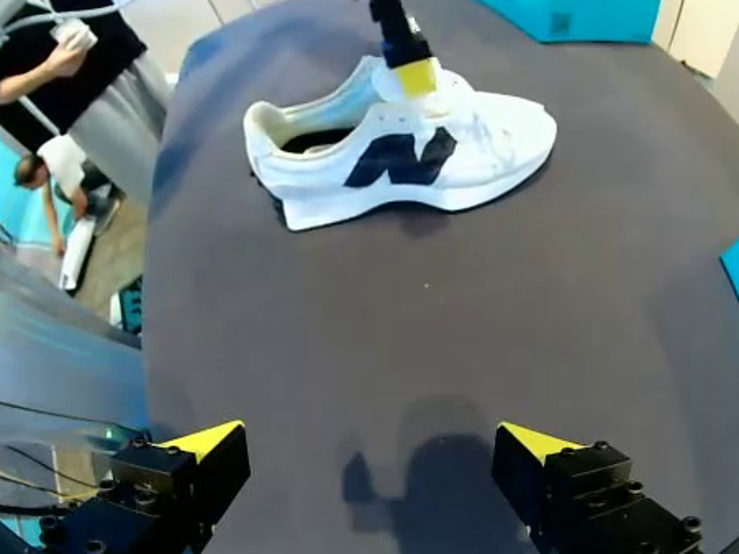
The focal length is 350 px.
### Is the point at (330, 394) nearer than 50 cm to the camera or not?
yes

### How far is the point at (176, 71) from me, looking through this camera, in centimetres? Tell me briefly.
The z-distance from the camera to the point at (176, 71) is 155.1 cm.

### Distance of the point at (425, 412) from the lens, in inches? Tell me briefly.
The point at (425, 412) is at a depth of 9.7 in.

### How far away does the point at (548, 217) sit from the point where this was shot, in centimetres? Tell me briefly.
Measured from the camera, the point at (548, 217) is 29.0 cm away.

